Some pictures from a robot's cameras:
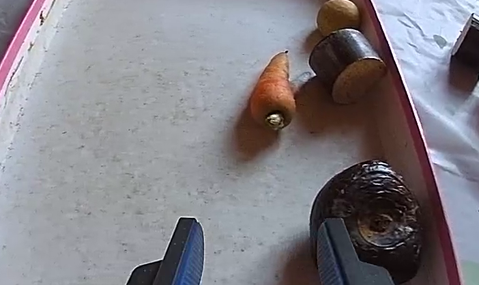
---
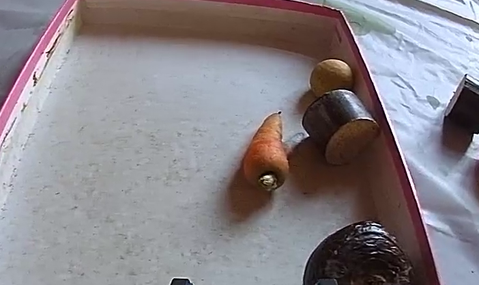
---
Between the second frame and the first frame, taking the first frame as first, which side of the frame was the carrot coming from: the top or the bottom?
the top
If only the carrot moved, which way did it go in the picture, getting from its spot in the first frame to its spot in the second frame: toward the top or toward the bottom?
toward the bottom
